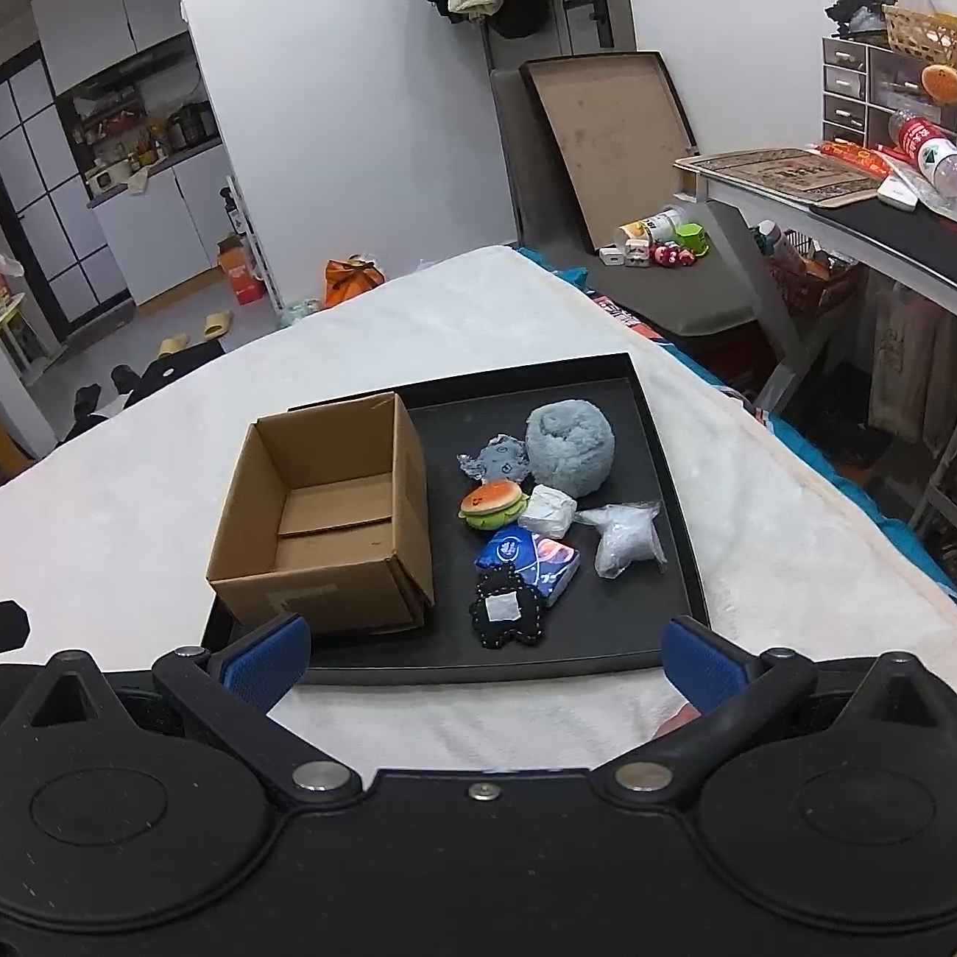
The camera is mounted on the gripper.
Which side of the photo is the box near (x=323, y=523) not on, right or left?
right
Nudging the box near (x=323, y=523) so it sits further from the image's vertical centre line means moving it which way, left or right?
left
